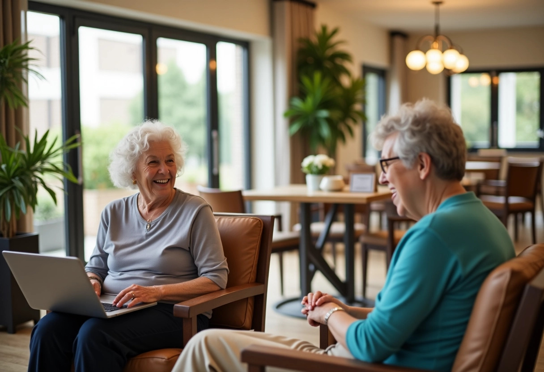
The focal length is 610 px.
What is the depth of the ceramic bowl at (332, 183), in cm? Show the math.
Opposite edges: (319, 185), (345, 183)
Physical size ≈ 18.1 cm
Size in the image = sqrt((345 - 319)^2 + (185 - 183)^2) = 26 px
Depth = focal length * physical size / size in the image = 610 * 18.1 / 26 = 424.7 cm
